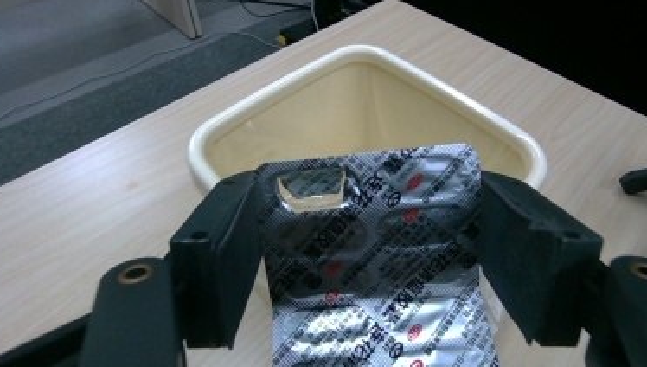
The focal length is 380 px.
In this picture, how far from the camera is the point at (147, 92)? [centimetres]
Somewhere near 144.3 cm.
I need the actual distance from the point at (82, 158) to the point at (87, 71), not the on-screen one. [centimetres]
About 137.7 cm, straight-line.
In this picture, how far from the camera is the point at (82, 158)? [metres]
About 0.396 m from the camera.
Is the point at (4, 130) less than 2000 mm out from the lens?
yep
